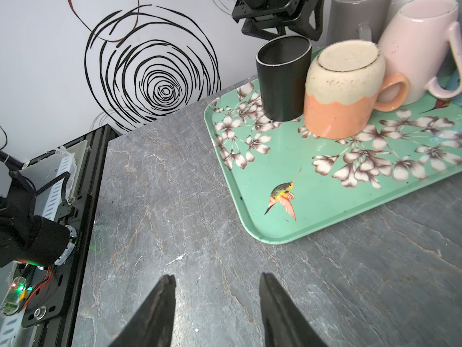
Input: If the floral green tray at pixel 336,204 were slid straight up to the top edge of the photo, would it still be in the right half?
Output: Yes.
Input: Does the peach-and-cream mug at pixel 339,102 appear somewhere other than left of the photo's centre?
Output: Yes.
